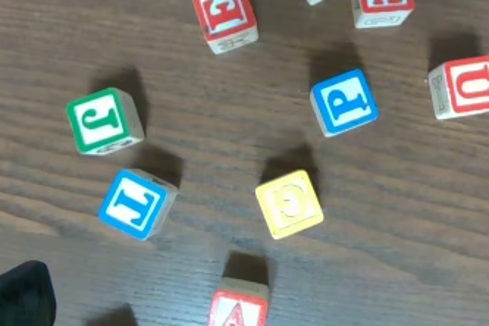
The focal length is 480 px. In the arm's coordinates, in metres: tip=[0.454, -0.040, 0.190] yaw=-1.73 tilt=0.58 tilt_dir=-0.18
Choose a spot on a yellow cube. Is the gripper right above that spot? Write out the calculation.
Yellow cube: pixel (285, 194)
Spot straight below the gripper: (271, 219)
Error right in the picture ≈ 0.008 m
Error up in the picture ≈ 0.013 m
Picture right, in the arm's axes = (cos(yaw), sin(yaw)) = (cos(-1.73), sin(-1.73)) = (-0.159, -0.987)
Picture up, in the arm's axes = (-sin(yaw), cos(yaw)) = (0.987, -0.159)
Move = error right × picture right + error up × picture up = 0.008 × (-0.159, -0.987) + 0.013 × (0.987, -0.159) = (0.012, -0.010) m
Target = tip + move = (0.454, -0.040) + (0.012, -0.010) = (0.466, -0.050) m
Distance to move = √(0.012² + (-0.010)²) = 0.016 m
Lined up (within 0.02 m)? 0.016 < 0.02, so yes
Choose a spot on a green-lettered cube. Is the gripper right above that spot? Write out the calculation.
Green-lettered cube: pixel (103, 112)
Spot straight below the gripper: (271, 219)
Error right in the picture ≈ -0.094 m
Error up in the picture ≈ 0.058 m
Picture right, in the arm's axes = (cos(yaw), sin(yaw)) = (cos(-1.73), sin(-1.73)) = (-0.159, -0.987)
Picture up, in the arm's axes = (-sin(yaw), cos(yaw)) = (0.987, -0.159)
Move = error right × picture right + error up × picture up = -0.094 × (-0.159, -0.987) + 0.058 × (0.987, -0.159) = (0.072, 0.084) m
Target = tip + move = (0.454, -0.040) + (0.072, 0.084) = (0.526, 0.044) m
Distance to move = √(0.072² + 0.084²) = 0.111 m
Lined up (within 0.02 m)? 0.111 ≥ 0.02, so no
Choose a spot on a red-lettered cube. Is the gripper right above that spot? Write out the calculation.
Red-lettered cube: pixel (221, 2)
Spot straight below the gripper: (271, 219)
Error right in the picture ≈ -0.030 m
Error up in the picture ≈ 0.122 m
Picture right, in the arm's axes = (cos(yaw), sin(yaw)) = (cos(-1.73), sin(-1.73)) = (-0.159, -0.987)
Picture up, in the arm's axes = (-sin(yaw), cos(yaw)) = (0.987, -0.159)
Move = error right × picture right + error up × picture up = -0.030 × (-0.159, -0.987) + 0.122 × (0.987, -0.159) = (0.125, 0.010) m
Target = tip + move = (0.454, -0.040) + (0.125, 0.010) = (0.579, -0.030) m
Distance to move = √(0.125² + 0.010²) = 0.125 m
Lined up (within 0.02 m)? 0.125 ≥ 0.02, so no
